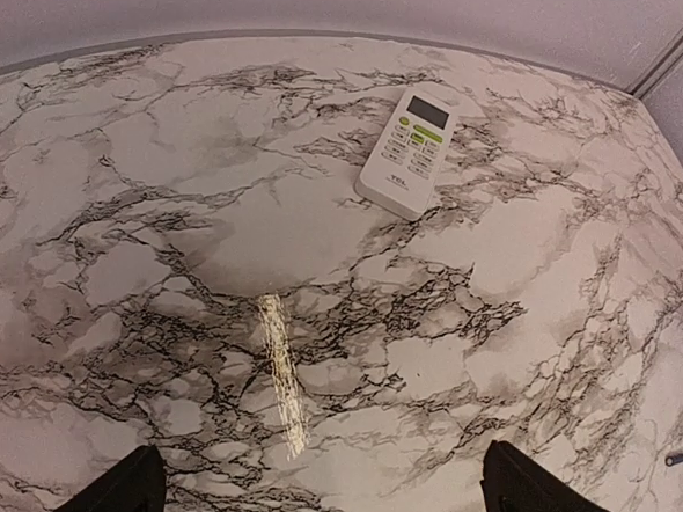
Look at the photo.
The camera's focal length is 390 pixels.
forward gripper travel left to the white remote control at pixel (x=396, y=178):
22.1 centimeters
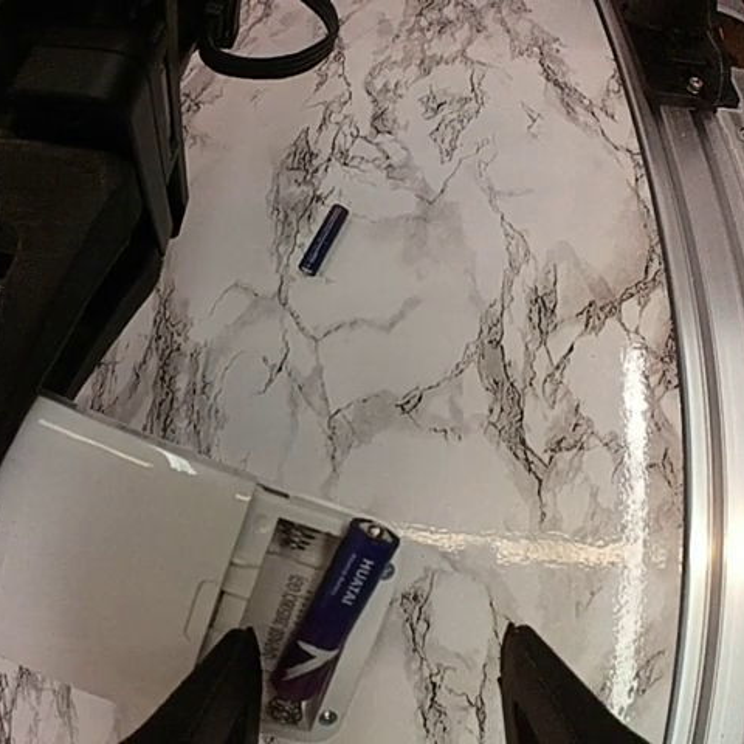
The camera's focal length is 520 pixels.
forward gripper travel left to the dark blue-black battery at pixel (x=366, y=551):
0.8 centimeters
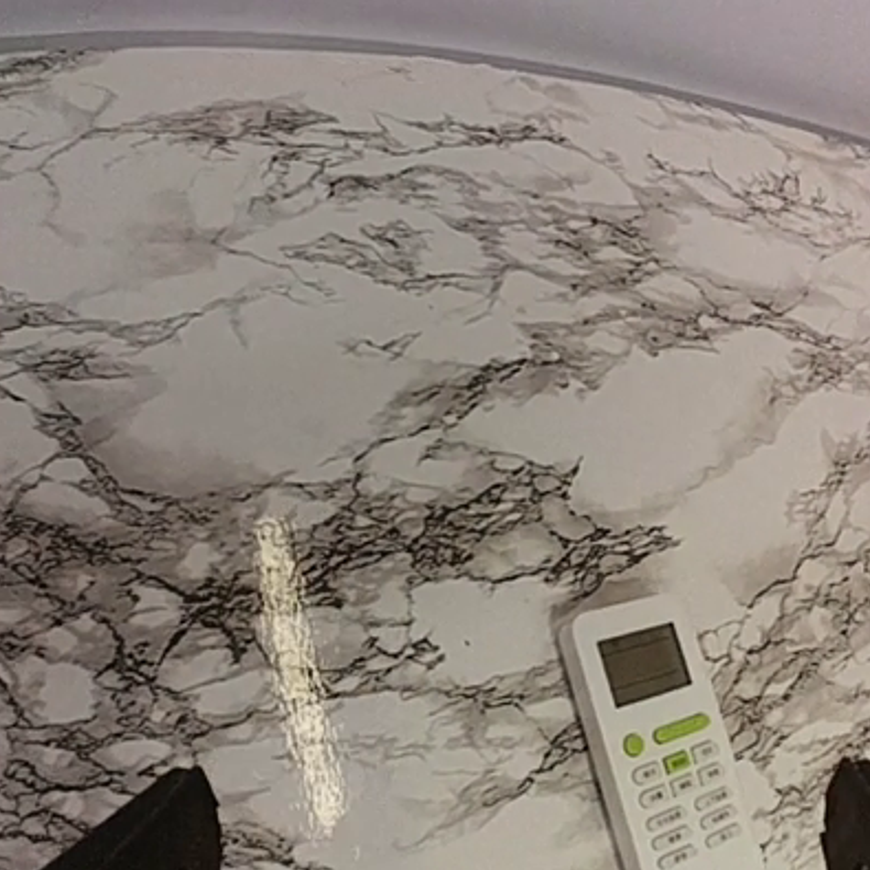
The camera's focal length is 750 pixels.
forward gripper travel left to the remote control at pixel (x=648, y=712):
13.8 centimeters
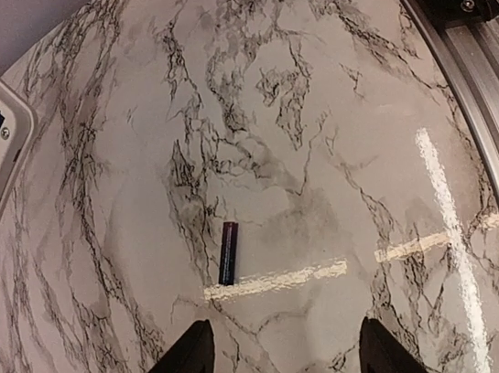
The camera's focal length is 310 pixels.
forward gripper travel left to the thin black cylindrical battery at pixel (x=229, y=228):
10.7 centimeters
